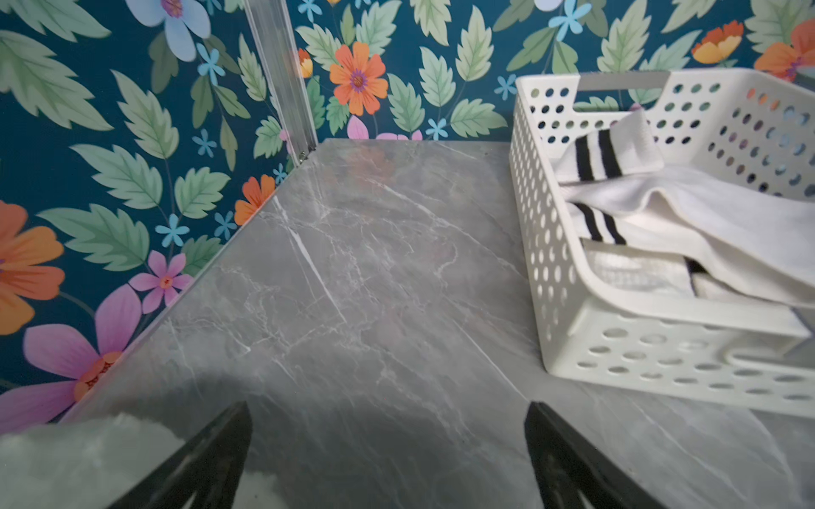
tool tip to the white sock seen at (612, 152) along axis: 18.8 centimeters.
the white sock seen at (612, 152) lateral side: Right.
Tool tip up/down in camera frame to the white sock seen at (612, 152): Up.
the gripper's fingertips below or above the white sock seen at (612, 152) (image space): Below.
